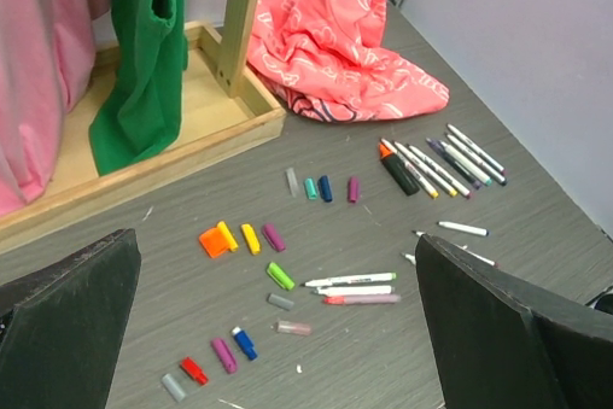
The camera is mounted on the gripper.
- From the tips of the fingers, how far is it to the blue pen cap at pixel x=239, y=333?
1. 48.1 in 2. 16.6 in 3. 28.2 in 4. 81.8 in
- 2. 16.6 in
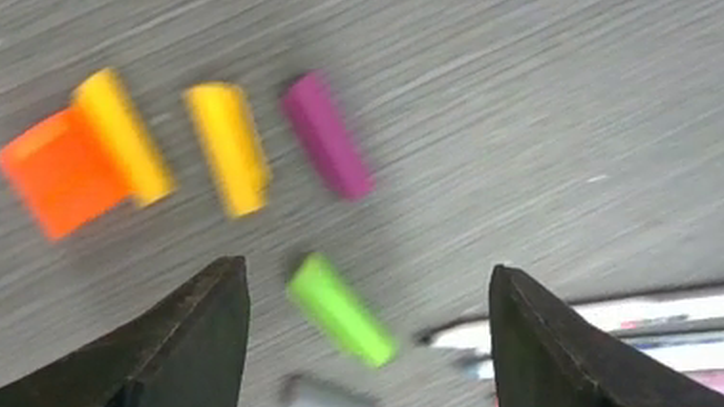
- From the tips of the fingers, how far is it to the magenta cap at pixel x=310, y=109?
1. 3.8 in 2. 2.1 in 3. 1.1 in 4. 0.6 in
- 1. 3.8 in
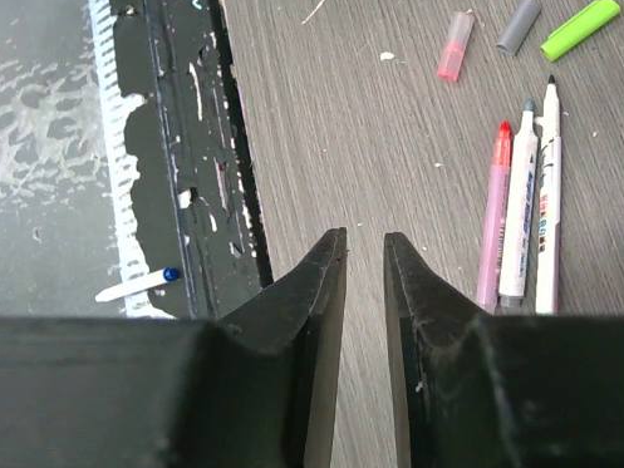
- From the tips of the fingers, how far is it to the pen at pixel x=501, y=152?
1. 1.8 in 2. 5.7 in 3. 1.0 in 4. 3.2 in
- 2. 5.7 in
